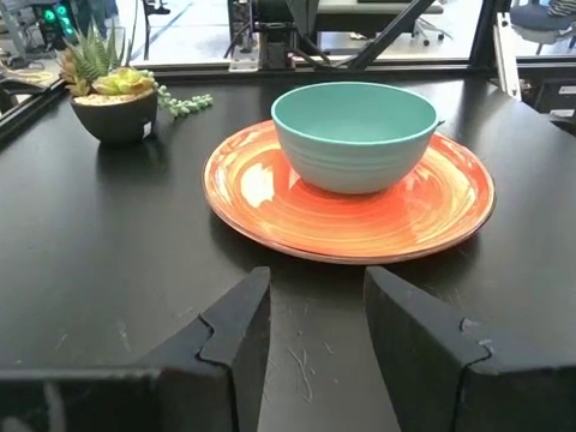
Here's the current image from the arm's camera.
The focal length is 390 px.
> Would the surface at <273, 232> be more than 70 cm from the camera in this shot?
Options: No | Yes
No
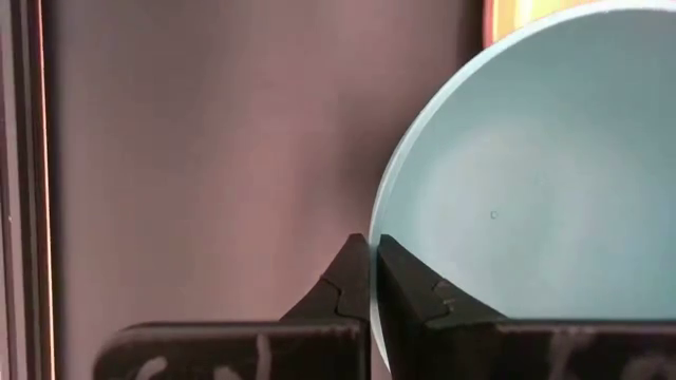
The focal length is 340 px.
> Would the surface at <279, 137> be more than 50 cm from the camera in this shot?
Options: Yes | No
No
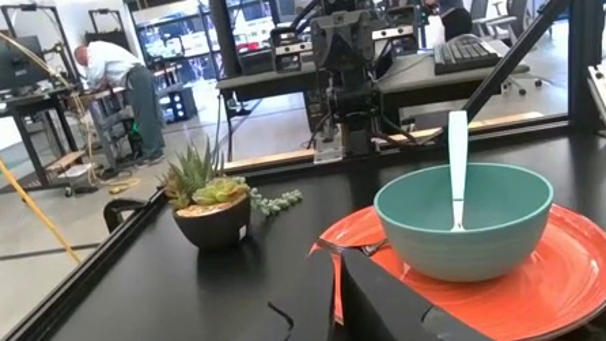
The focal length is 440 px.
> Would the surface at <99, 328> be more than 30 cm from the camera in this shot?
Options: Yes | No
Yes
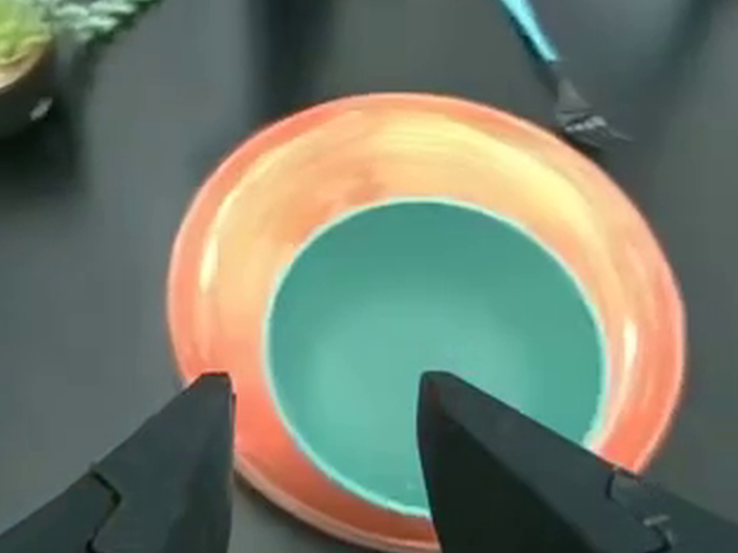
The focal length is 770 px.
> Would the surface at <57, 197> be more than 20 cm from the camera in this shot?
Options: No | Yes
Yes
